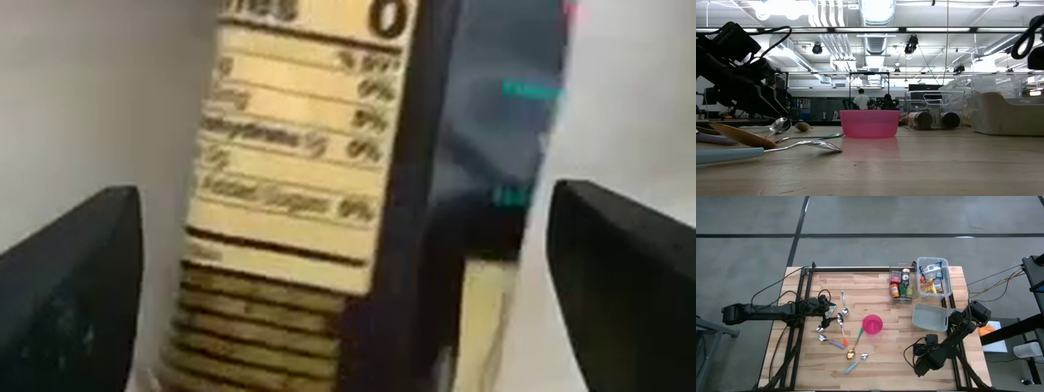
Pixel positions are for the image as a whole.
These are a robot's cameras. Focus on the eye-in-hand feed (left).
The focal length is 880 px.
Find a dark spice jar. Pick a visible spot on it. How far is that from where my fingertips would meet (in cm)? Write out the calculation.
Where the fingertips would meet: pixel (367, 234), depth ≈ 10.9 cm
Dark spice jar: pixel (369, 116), depth ≈ 9.7 cm
Ahead = object depth − fingertip depth = 9.7 − 10.9 = -1.2 cm
Right of the fingertips ≈ -0.1 cm
Down from the fingertips ≈ -1.5 cm
Straight-line distance = √(ahead² + right² + down²) = √((-1.2)² + (-0.1)² + (-1.5)²) = 1.9 cm
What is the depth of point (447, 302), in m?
0.099
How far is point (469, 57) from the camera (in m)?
0.099
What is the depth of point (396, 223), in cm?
9.7
